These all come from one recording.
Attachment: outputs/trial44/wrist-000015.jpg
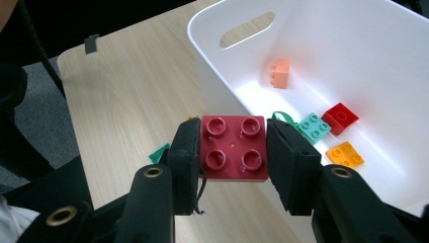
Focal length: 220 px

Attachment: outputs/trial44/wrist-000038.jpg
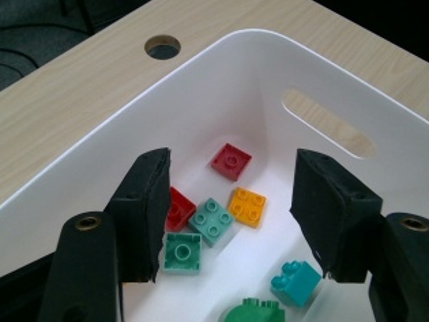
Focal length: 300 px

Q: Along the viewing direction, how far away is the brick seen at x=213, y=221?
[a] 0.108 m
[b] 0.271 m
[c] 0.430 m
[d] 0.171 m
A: [b]
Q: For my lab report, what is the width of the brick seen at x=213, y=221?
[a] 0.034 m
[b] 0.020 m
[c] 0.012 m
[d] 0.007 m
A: [a]
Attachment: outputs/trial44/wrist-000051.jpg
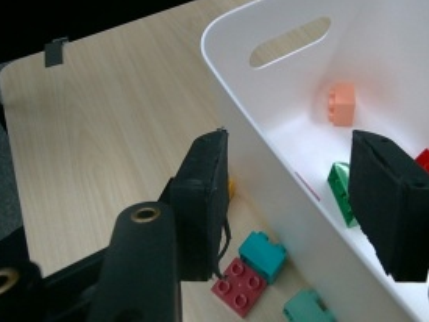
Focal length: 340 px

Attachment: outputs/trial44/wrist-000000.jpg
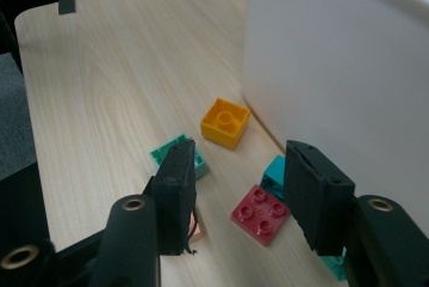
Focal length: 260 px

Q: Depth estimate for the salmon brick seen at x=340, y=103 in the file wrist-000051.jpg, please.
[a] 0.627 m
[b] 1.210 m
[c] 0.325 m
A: [c]
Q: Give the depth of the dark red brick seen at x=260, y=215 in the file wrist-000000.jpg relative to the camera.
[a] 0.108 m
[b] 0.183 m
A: [b]
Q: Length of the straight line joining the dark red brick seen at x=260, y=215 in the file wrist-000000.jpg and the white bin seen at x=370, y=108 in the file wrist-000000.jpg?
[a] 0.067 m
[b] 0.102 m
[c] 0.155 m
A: [b]
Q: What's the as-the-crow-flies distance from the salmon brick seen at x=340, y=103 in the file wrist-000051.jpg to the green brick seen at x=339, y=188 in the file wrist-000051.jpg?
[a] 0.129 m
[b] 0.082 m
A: [b]
